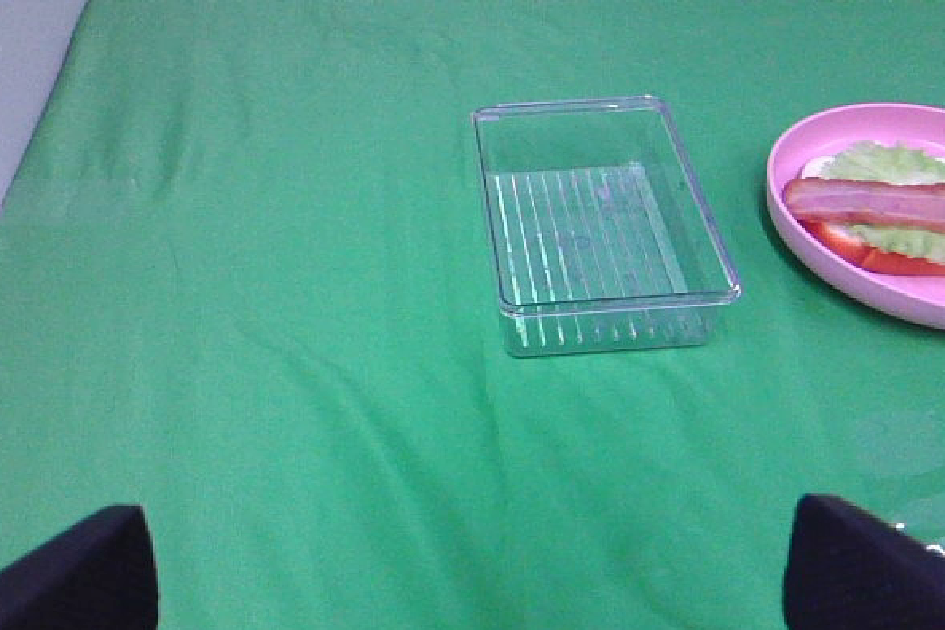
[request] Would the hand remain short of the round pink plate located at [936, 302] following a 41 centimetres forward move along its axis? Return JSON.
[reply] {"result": false}
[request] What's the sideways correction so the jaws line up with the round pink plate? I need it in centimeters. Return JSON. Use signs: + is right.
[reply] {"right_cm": 26.7}
